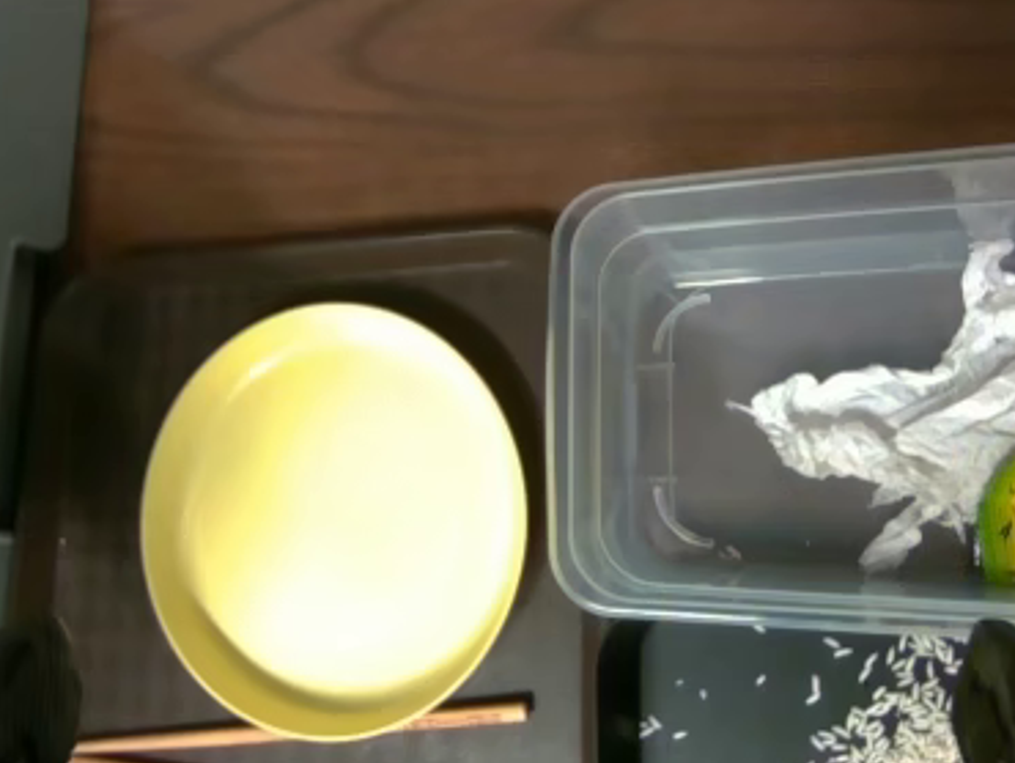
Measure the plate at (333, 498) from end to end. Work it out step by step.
Physical size ≈ 18.7 cm
Edges: (333, 306), (333, 739)
Size in the image = 739 - 306 = 433 px
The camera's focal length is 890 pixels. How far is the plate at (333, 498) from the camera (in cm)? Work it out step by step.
Distance from the camera = focal length · physical size / size in the image = 890 · 18.7 / 433 = 38.4 cm
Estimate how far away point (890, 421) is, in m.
0.32
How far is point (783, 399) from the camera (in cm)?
33.4
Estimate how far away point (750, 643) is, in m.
0.34
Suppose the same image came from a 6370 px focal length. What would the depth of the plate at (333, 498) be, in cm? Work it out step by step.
Distance from the camera = focal length · physical size / size in the image = 6370 · 18.7 / 433 = 275.1 cm
